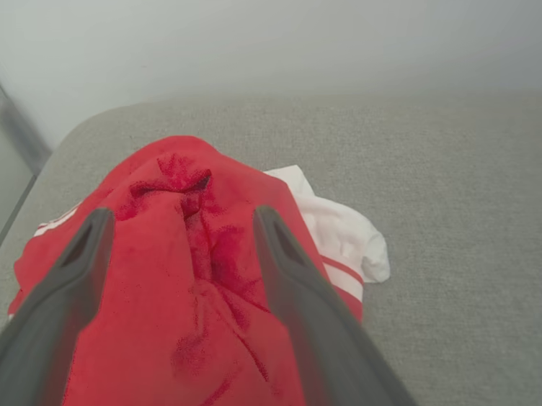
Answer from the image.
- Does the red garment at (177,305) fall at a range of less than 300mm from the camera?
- Yes
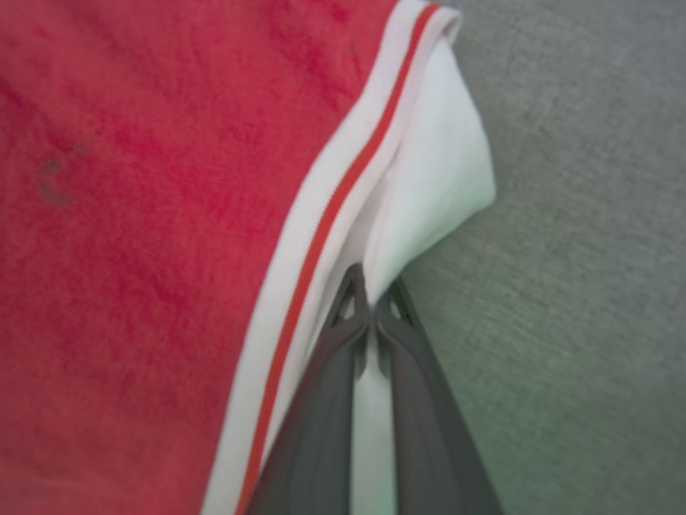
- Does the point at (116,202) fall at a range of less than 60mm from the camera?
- No
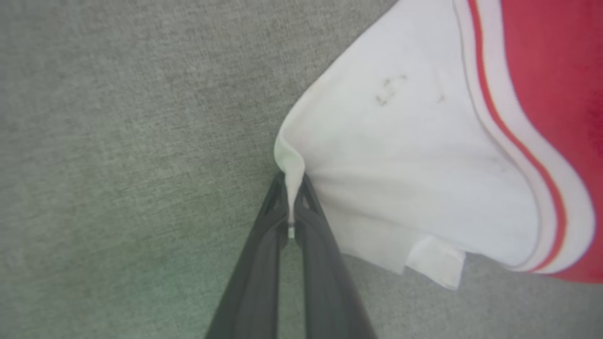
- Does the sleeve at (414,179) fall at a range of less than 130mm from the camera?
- Yes
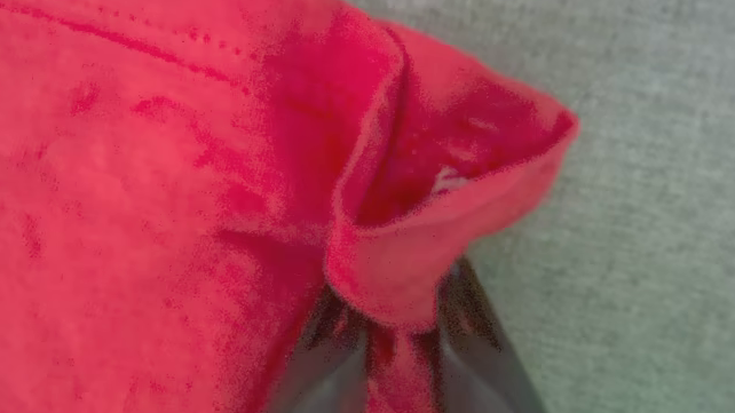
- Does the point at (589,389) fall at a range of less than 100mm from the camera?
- Yes
